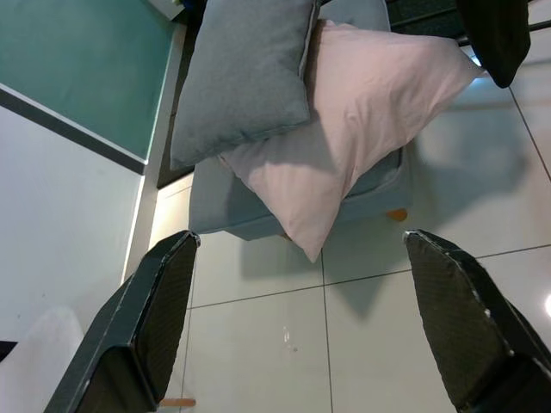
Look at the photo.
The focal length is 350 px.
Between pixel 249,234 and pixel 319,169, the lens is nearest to pixel 319,169.
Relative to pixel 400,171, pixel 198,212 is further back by 10.1 inches.
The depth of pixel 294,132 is 23.4 inches.
